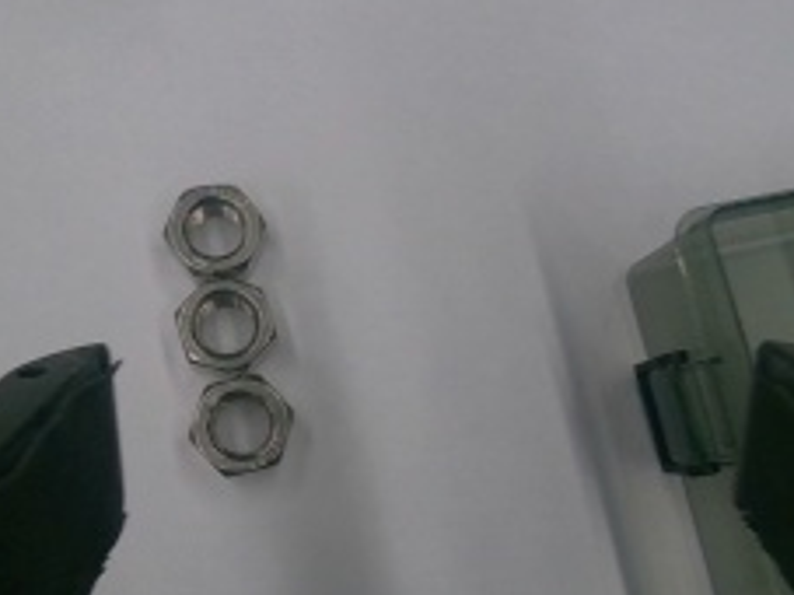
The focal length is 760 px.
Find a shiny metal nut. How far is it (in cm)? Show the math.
Location: (215, 229)
Opposite edges: (166, 231), (264, 231)
Size in pixels = 264 − 166 = 98 px
Actual size ≈ 2.2 cm
Distance from the camera = focal length × actual size ÷ size in pixels = 760 × 2.2 ÷ 98 = 17.1 cm
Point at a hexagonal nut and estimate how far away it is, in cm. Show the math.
Location: (232, 460)
Opposite edges: (207, 391), (277, 461)
Size in pixels = √((277 − 207)² + (461 − 391)²) = 99 px
Actual size ≈ 2.2 cm
Distance from the camera = focal length × actual size ÷ size in pixels = 760 × 2.2 ÷ 99 = 16.9 cm
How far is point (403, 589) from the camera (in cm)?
17.6
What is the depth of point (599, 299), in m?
0.192
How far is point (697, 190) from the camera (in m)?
0.200
